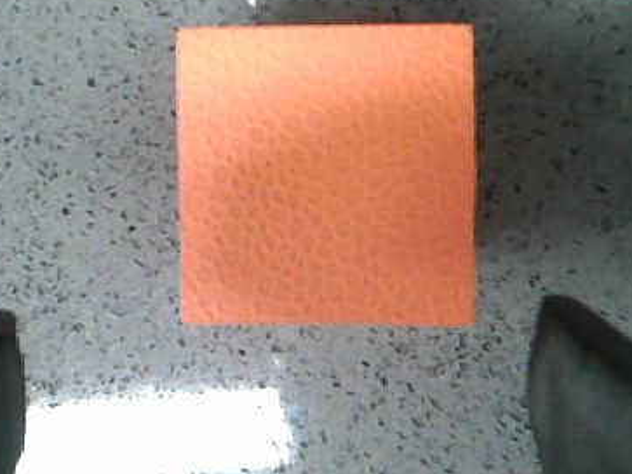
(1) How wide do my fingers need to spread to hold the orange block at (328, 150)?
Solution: About 5.9 cm
